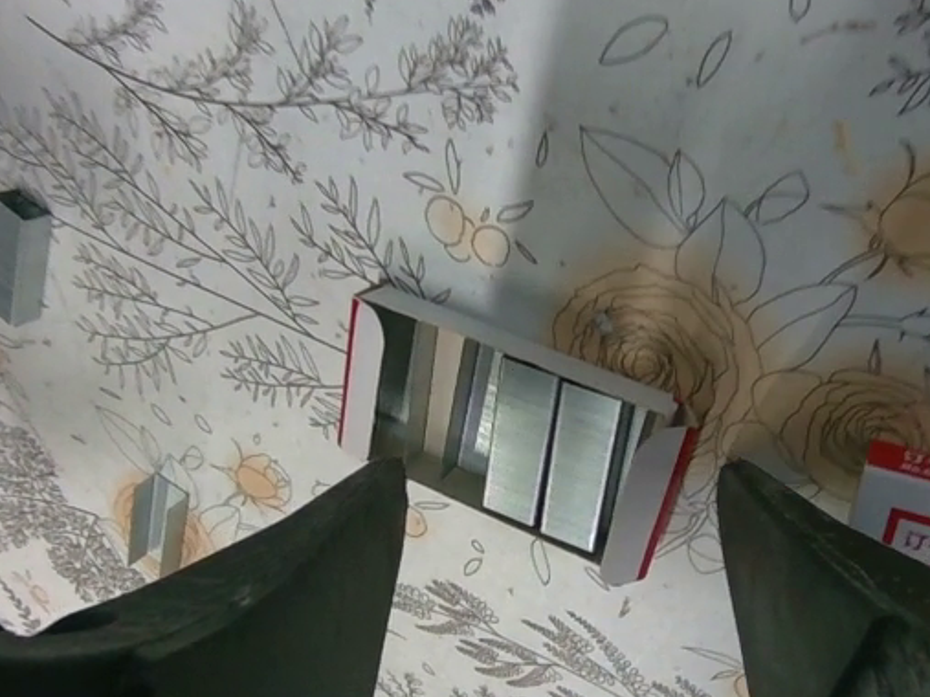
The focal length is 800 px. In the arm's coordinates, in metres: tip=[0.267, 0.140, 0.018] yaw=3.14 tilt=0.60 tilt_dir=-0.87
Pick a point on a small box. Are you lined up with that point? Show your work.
Small box: pixel (543, 441)
Spot straight below the gripper: (572, 461)
Error right in the image: about -0.006 m
Error up in the image: about 0.003 m
Image right, in the arm's axes = (cos(yaw), sin(yaw)) = (cos(3.14), sin(3.14)) = (-1.000, 0.002)
Image up, in the arm's axes = (-sin(yaw), cos(yaw)) = (-0.002, -1.000)
Move = error right * image right + error up * image up = -0.006 * (-1.000, 0.002) + 0.003 * (-0.002, -1.000) = (0.006, -0.003) m
Goal = tip + move = (0.267, 0.140) + (0.006, -0.003) = (0.273, 0.137) m
Length of the move = sqrt(0.006^2 + (-0.003)^2) = 0.007 m
Lined up (within 0.02 m)? 0.007 < 0.02, so yes
